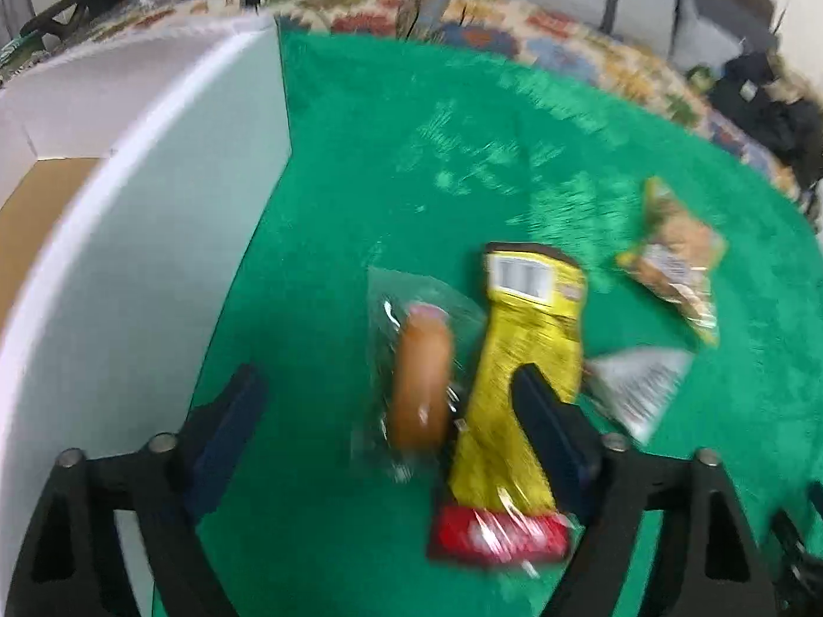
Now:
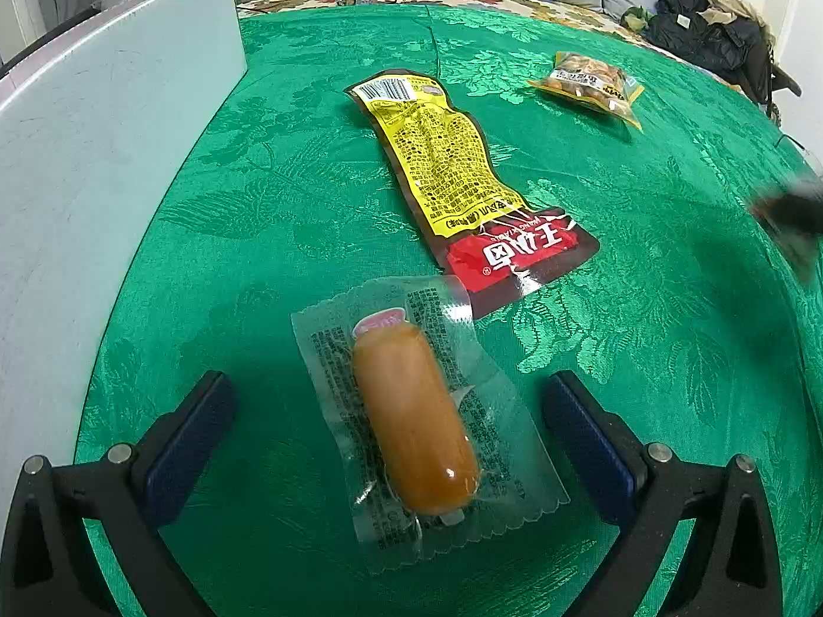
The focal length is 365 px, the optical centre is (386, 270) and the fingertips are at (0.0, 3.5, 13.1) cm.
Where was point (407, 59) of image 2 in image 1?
[494, 182]
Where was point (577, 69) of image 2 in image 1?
[673, 246]
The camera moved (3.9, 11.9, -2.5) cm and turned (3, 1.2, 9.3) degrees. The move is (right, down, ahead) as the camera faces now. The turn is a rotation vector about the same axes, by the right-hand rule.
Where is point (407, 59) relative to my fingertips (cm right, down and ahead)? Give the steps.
Same point in image 1: (494, 182)
Lens distortion: too large to triangulate
Depth by eye ≈ 26.8 cm
Right of the camera ≈ 1.8 cm
Down from the camera ≈ -17.7 cm
Offset = (right, down, depth) - fingertips = (1.8, -17.7, 26.8) - (0.0, 3.5, 13.1) = (1.8, -21.2, 13.7) cm
Between the fingers? no
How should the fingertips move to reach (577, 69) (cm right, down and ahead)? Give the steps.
Same point in image 1: (673, 246)
Lens distortion: too large to triangulate
Depth by eye ≈ 22.2 cm
Right of the camera ≈ 14.8 cm
Down from the camera ≈ -15.6 cm
Offset = (right, down, depth) - fingertips = (14.8, -15.6, 22.2) - (0.0, 3.5, 13.1) = (14.8, -19.1, 9.1) cm
Between the fingers? no
